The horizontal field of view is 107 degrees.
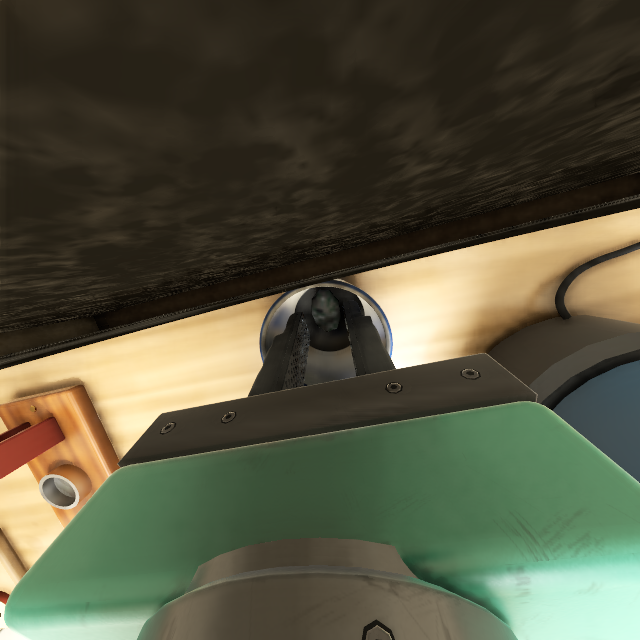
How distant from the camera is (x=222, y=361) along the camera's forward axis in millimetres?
250

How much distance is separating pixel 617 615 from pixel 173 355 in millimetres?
298

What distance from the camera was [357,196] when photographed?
0.28m

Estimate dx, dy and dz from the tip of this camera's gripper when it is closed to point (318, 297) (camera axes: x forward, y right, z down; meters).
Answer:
(0.022, -0.006, -0.020)

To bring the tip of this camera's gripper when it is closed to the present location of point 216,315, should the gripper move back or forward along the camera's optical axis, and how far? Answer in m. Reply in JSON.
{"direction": "forward", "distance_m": 0.054}

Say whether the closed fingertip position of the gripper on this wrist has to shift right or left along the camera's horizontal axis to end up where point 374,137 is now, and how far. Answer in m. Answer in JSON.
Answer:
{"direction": "right", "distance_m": 0.032}

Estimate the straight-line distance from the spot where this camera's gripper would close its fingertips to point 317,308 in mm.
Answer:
26

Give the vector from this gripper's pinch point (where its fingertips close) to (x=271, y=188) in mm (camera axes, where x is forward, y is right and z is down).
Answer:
(10, -45, -111)

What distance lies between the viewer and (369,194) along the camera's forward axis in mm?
285

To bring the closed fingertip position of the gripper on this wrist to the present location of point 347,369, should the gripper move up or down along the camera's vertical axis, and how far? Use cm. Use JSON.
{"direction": "down", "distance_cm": 3.8}

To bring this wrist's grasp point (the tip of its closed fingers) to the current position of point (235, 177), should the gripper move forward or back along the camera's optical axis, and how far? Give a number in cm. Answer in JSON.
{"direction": "back", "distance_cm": 2.3}

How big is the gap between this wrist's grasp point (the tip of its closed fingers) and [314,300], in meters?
0.03

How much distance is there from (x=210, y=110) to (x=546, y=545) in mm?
160

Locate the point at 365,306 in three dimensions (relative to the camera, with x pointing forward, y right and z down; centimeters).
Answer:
(19.5, 3.8, -1.1)

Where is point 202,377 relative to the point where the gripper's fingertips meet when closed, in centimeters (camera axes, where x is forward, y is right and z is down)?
(7.0, -13.4, 6.3)

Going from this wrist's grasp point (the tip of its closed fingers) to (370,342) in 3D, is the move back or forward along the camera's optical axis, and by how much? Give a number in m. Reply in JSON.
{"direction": "back", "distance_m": 0.073}

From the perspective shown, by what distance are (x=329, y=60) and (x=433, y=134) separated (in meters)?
0.12

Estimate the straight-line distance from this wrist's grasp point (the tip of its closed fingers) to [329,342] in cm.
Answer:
5.0

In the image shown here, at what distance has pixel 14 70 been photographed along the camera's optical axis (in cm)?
6.9

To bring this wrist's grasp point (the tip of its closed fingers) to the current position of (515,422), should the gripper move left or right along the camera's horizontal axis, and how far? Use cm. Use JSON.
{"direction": "right", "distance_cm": 3.5}
